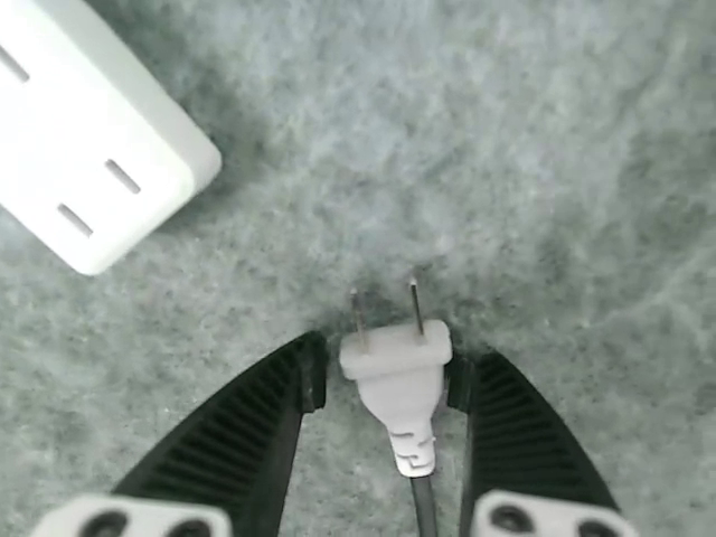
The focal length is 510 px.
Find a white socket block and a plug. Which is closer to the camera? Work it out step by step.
White socket block: at (91, 145), depth ≈ 8.9 cm
Plug: at (395, 363), depth ≈ 11.5 cm
Depths: 8.9 < 11.5
Answer: white socket block
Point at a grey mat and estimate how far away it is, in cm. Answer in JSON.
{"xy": [558, 169], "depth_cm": 10.4}
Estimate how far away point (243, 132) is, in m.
0.10
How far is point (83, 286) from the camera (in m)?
0.12
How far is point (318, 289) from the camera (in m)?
0.12
